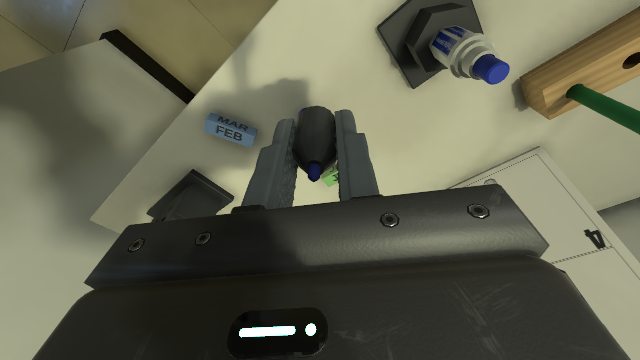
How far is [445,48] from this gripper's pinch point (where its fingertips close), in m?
0.132

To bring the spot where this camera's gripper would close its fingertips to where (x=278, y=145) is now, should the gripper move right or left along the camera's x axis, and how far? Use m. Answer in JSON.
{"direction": "left", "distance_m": 0.019}

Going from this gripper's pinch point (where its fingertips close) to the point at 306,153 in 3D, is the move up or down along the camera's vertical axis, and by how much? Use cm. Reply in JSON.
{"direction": "down", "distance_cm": 1.9}

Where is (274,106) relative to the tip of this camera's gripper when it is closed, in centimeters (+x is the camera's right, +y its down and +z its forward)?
(-5.6, -6.1, 15.6)

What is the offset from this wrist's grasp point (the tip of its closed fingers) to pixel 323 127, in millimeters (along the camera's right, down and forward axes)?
(4, 4, -24)

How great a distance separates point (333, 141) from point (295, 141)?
0.77 inches

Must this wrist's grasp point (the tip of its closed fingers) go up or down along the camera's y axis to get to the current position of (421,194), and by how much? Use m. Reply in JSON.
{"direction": "down", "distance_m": 0.036}

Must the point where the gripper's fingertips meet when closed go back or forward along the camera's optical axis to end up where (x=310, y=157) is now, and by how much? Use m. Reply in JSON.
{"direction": "back", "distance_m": 0.034}

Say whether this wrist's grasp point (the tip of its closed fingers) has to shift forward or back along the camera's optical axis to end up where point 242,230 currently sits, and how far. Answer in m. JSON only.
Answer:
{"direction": "back", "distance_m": 0.083}

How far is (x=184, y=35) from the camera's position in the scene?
36.98 inches

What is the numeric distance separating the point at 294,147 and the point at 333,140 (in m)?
0.020

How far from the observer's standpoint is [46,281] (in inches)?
19.21

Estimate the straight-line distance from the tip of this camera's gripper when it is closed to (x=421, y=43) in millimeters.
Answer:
147

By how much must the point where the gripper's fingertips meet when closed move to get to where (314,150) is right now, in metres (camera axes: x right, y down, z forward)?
(-0.001, 0.018, -0.033)

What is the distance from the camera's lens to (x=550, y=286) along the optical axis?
0.042 metres

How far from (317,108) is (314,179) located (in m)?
0.052

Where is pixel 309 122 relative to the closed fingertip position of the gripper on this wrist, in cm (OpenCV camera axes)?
(-0.4, 0.1, -2.0)

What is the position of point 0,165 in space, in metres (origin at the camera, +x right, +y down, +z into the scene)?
(-0.687, -0.031, 0.517)

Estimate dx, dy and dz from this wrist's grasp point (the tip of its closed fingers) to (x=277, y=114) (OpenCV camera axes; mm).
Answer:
(-53, -53, 163)

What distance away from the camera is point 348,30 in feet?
0.817
